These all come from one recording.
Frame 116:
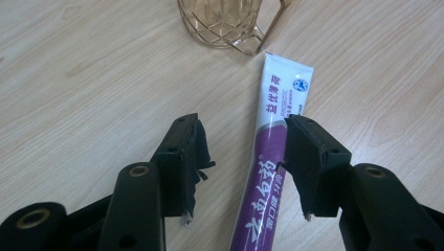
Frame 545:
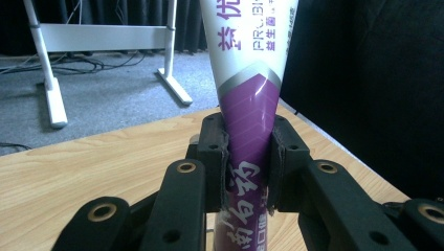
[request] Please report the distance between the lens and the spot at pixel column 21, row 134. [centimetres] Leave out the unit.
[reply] 108.4
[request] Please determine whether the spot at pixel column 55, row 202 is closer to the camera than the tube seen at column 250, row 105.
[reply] nope
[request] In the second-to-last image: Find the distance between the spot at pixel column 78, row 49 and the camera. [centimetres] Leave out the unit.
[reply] 21.1
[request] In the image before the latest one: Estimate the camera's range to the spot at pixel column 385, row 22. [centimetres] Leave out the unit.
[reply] 22.8
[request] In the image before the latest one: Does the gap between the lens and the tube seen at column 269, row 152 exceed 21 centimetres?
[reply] nope
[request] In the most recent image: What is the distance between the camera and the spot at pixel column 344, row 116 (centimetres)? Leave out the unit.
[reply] 121.7
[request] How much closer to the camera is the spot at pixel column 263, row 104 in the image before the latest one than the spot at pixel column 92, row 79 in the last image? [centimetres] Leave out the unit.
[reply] 138.0
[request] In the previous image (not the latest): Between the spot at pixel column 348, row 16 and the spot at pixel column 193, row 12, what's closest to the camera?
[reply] spot at pixel column 193, row 12
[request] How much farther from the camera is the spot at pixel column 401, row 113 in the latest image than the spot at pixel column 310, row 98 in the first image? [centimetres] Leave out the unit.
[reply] 79.7
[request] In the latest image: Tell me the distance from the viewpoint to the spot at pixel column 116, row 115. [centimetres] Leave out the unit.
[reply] 132.2
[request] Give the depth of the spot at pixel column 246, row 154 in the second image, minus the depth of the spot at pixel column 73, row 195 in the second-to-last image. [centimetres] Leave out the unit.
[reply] -9.2
